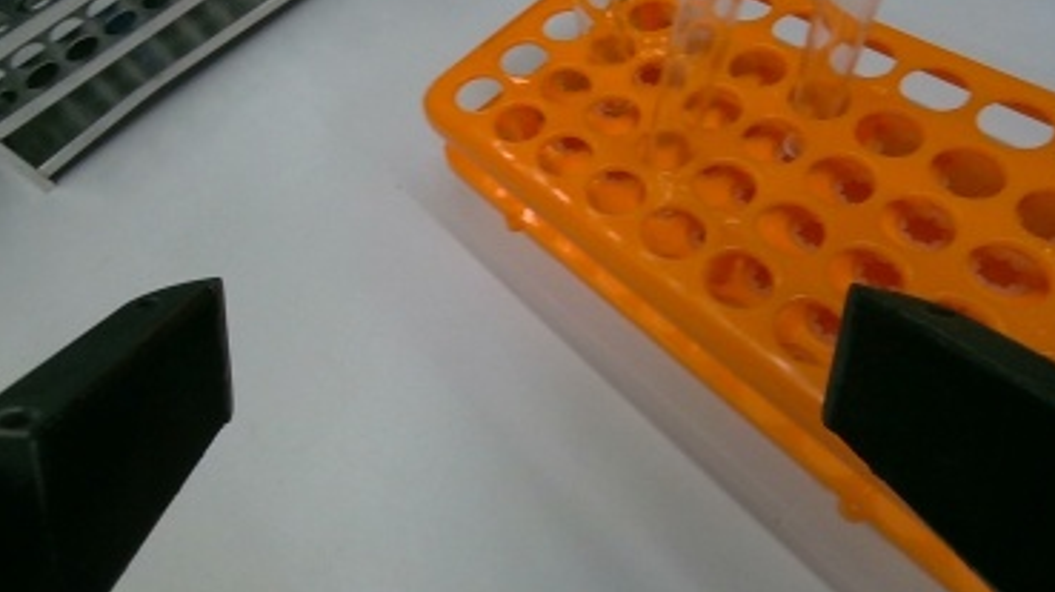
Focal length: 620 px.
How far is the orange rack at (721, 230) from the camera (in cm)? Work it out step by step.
Real size ≈ 12.7 cm
Edges: (686, 365), (953, 56)
Size in the image = √((953 − 686)² + (365 − 56)²) = 408 px
Distance from the camera = focal length × real size ÷ size in the image = 620 × 12.7 ÷ 408 = 19.3 cm
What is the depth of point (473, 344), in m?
0.230
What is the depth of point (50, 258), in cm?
30.4
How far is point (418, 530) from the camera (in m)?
0.201
